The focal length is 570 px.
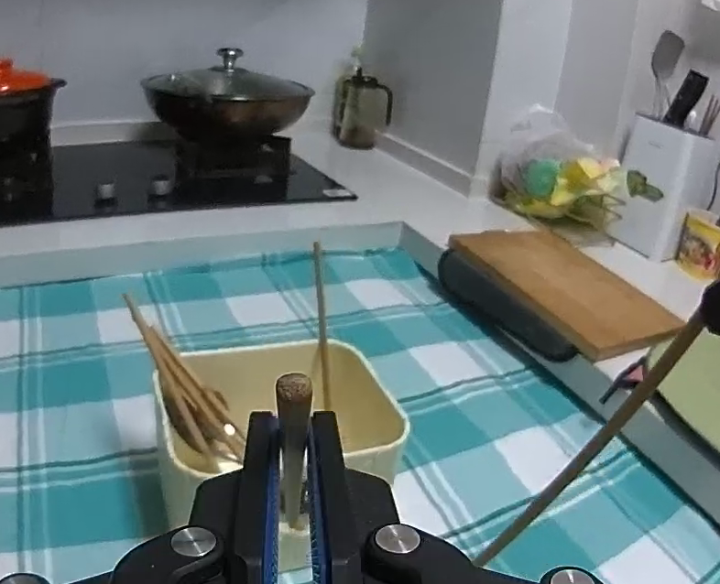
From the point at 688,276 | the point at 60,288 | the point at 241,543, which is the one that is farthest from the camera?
the point at 688,276

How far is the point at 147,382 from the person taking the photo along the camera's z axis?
0.55 m

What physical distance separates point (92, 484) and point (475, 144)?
901 mm

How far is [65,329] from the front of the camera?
1.950ft

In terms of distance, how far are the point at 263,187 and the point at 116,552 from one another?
0.70 meters

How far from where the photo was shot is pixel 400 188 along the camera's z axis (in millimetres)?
1080

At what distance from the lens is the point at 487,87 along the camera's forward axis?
100.1cm

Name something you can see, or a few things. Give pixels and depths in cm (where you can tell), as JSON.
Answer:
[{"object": "cream utensil holder", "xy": [365, 412], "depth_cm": 43.3}, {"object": "wooden chopstick", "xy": [294, 403]}]

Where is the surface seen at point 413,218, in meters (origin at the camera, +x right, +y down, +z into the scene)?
(0.090, -0.122, 0.936)

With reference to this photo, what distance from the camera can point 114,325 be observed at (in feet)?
2.04

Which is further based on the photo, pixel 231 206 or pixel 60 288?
pixel 231 206

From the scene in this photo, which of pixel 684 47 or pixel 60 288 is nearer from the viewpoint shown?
pixel 60 288

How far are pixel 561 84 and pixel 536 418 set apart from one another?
2.512 feet

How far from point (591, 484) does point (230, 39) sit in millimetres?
1144

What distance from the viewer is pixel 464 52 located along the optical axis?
3.404 ft

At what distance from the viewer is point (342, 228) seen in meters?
0.87

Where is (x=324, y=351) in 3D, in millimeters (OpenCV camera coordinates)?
(-28, 47, 447)

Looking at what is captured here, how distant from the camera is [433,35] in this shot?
1.10 metres
